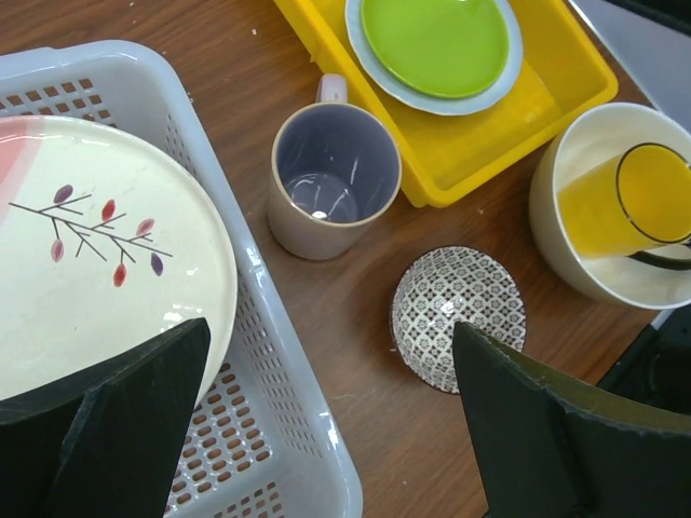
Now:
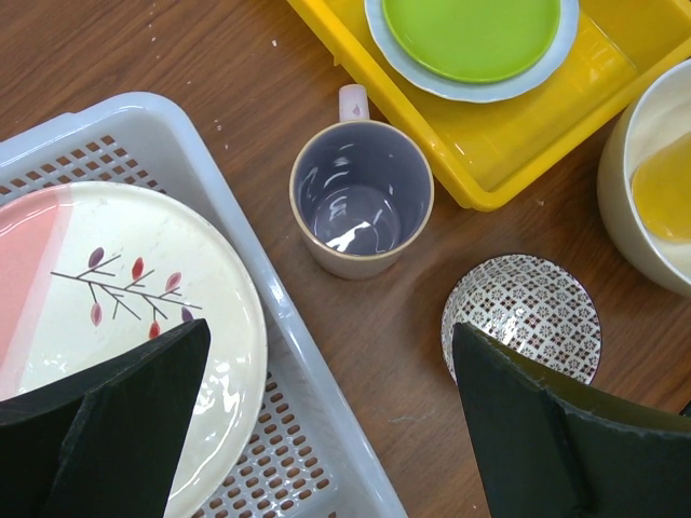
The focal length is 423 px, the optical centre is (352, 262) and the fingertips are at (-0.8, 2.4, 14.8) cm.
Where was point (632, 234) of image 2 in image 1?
[557, 243]
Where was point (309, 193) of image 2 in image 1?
[285, 166]
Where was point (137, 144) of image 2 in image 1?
[116, 93]
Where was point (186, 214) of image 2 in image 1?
[166, 163]
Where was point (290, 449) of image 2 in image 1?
[233, 420]
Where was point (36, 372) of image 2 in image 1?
out of view
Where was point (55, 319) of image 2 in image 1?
[9, 251]
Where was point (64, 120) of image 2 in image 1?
[43, 53]
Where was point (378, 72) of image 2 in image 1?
[353, 70]
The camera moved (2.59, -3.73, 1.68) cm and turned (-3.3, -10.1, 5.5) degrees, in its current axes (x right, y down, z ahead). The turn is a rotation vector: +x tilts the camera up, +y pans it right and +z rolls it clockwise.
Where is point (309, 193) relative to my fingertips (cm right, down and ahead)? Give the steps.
In image 1: (285, 166)
Lens distortion: small
Corrected for the turn = (285, 166) rotated by (3.3, 10.1, -5.5) degrees = (350, 145)
Shift in y = 145 - 193 = -48 px
Pixels from centre = 145 - 262 = -117 px
Depth = (focal length · move down - pixels from centre · move ahead) / shift = (423 · (-3.73) - (-117) · 1.68) / (-48) = (-1577.79 - (-196.56)) / (-48) = -1381.23 / (-48) = 28.8 cm
Right of the camera = (x - centre x) · depth / focal length = (309 - 352) · 28.8 / 423 = -2.9 cm
Down from the camera = (y - centre y) · depth / focal length = (193 - 262) · 28.8 / 423 = -4.7 cm
Offset = (right, down, depth) - fingertips = (-2.9, -4.7, 28.8) - (-0.8, 2.4, 14.8) = (-2.1, -7.1, 14.0) cm
Between the fingers? no
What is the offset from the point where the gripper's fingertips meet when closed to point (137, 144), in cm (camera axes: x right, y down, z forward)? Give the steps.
In image 1: (116, 93)
Lens distortion: small
Corrected for the turn = (116, 93) rotated by (3.3, 10.1, -5.5) degrees = (187, 98)
Shift in x = 187 - 137 = 50 px
Pixels from centre = 187 - 352 = -165 px
Depth = (focal length · move right - pixels from centre · move ahead) / shift = (423 · 2.59 - (-165) · 1.68) / 50 = (1095.57 - (-277.2)) / 50 = 1372.77 / 50 = 27.5 cm
Right of the camera ≈ -14.1 cm
Down from the camera ≈ -7.8 cm
Offset = (right, down, depth) - fingertips = (-14.1, -7.8, 27.5) - (-0.8, 2.4, 14.8) = (-13.3, -10.2, 12.7) cm
Between the fingers? no
